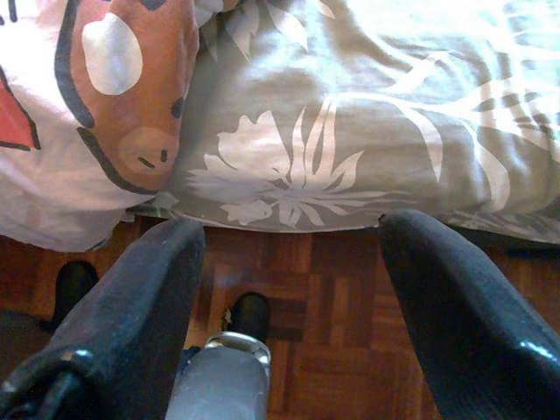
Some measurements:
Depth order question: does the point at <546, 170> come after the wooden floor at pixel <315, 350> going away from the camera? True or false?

false

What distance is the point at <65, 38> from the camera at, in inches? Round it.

8 in

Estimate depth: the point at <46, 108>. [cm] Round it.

22 cm

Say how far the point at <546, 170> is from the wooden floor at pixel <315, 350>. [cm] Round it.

51 cm

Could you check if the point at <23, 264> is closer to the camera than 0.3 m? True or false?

false

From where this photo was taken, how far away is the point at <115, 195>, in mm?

272 mm

